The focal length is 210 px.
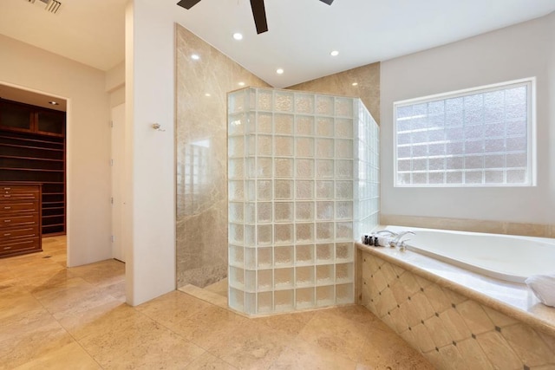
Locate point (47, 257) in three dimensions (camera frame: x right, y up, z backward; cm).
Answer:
(-349, -110, -325)

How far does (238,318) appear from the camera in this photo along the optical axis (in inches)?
70.9

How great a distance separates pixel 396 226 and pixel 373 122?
137 centimetres

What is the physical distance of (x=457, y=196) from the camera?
258 centimetres

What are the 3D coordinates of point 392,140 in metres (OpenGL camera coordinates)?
(1.58, 0.61, -2.96)

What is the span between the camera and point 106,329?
5.40ft

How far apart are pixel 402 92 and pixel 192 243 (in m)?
3.34

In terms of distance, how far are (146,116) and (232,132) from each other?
3.02ft

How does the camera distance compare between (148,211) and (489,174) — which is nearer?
(148,211)

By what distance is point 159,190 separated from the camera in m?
2.22

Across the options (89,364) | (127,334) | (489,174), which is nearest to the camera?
(89,364)

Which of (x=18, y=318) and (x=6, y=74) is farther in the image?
(x=6, y=74)

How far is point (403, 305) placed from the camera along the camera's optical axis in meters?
1.57

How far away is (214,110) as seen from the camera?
2.83 m

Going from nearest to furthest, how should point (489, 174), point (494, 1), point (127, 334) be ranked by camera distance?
point (127, 334) < point (494, 1) < point (489, 174)

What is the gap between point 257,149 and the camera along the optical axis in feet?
6.00

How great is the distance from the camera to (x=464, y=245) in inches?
87.7

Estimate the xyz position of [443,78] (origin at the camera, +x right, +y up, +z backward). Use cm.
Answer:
(205, 132, -265)

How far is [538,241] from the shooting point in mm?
1918

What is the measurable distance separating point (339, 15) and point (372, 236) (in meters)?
2.24

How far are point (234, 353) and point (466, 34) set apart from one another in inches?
152

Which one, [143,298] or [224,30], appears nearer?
[143,298]

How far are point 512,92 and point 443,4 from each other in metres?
1.30
